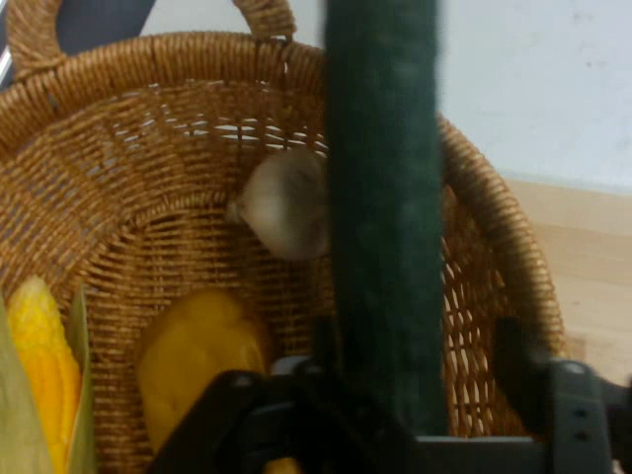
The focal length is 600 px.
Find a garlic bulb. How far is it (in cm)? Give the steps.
Pixel: (285, 203)
Edges: (274, 154), (280, 258)
Span in the image = √((280 - 274)² + (258 - 154)²) = 104 px
True span ≈ 4.2 cm
Depth = focal length × true span / span in the image = 600 × 4.2 / 104 = 24.2 cm
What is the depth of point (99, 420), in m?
0.26
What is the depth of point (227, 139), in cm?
26.0
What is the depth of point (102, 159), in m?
0.26
